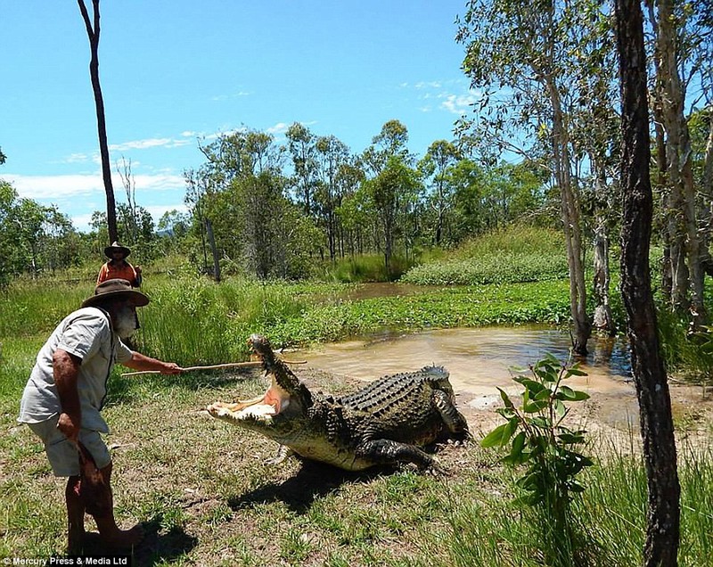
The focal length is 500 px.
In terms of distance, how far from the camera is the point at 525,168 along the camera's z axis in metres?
8.27

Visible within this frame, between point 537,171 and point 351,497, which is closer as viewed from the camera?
point 351,497

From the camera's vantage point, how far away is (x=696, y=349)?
18.3 feet

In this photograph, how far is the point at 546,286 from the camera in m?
15.5

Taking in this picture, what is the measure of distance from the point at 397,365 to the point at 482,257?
16956 millimetres

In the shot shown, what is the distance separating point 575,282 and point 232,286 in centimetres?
781

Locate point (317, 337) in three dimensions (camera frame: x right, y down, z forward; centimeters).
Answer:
(-78, 108, 1009)

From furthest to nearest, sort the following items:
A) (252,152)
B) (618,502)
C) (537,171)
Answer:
(252,152)
(537,171)
(618,502)

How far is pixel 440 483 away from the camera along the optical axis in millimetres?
3447

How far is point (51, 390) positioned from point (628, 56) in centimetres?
287

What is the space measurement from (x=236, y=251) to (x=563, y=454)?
30.8 meters

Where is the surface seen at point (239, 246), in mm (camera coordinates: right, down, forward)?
(-7020, -2215, 30062)

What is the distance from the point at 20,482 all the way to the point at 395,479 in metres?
2.69

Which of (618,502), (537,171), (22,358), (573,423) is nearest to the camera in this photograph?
(618,502)

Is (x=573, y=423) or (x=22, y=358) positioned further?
(x=22, y=358)

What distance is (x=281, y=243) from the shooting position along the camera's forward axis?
84.2 ft

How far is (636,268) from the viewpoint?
4.75ft

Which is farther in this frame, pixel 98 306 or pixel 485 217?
pixel 485 217

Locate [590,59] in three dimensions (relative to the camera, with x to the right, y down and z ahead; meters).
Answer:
(3.08, -2.95, 6.61)

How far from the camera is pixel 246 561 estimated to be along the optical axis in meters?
2.67

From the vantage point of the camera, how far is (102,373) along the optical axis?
279 cm

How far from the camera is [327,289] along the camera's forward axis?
20.4 metres

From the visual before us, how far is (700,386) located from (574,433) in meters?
4.30
